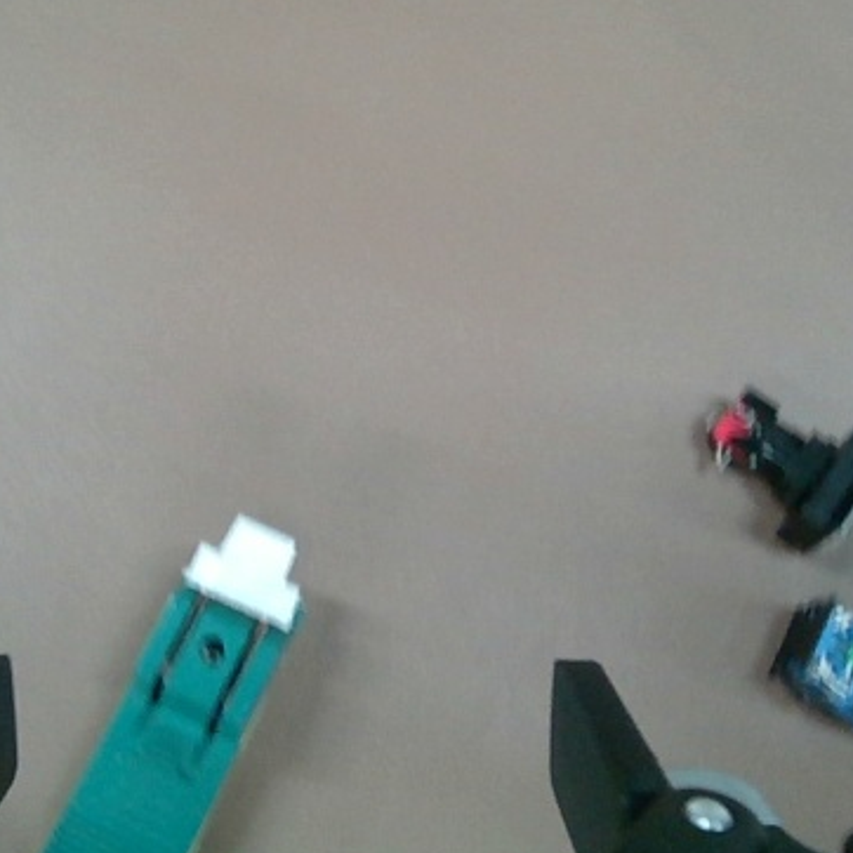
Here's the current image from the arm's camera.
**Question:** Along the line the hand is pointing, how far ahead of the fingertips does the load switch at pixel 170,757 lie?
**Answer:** About 13.1 centimeters

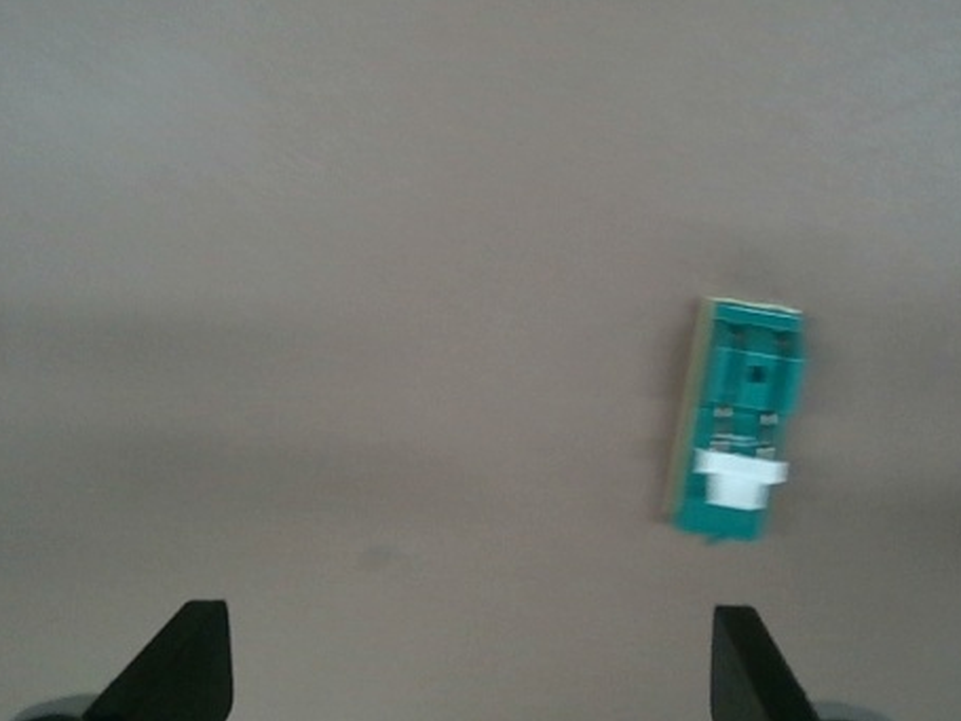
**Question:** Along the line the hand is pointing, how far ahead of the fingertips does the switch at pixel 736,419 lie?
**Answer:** About 23.4 centimeters

